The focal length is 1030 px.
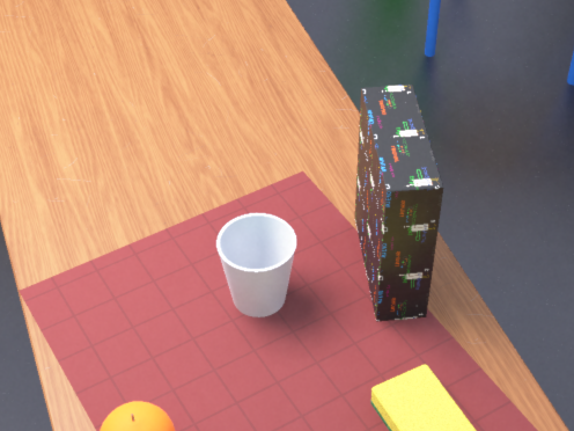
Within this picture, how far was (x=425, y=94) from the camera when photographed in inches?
104.25

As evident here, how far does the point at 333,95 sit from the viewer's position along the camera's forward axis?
1481 millimetres

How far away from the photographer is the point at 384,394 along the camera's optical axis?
1.086 metres

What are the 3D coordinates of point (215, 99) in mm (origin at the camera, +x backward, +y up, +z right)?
(-1478, 166, -102)

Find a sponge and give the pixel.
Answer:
[425, 419]

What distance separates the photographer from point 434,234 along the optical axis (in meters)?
1.094

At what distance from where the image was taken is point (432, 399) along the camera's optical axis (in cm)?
108.1

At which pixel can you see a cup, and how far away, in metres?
[257, 251], 1.213 metres

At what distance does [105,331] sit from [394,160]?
387 mm

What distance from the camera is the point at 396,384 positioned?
3.592 feet

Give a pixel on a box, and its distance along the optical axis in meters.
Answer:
[396, 202], 1.053 meters

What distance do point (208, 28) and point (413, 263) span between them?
0.640 m

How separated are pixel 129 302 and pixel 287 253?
7.78 inches

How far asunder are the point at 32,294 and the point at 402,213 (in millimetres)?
458

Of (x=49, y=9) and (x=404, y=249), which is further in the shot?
(x=49, y=9)

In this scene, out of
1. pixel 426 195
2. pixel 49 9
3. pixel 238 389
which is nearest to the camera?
pixel 426 195

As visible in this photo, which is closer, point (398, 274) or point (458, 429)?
point (458, 429)

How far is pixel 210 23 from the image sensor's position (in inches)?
63.32

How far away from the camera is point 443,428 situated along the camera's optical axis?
1056mm

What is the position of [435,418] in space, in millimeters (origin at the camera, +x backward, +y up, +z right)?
(-1064, -209, 153)
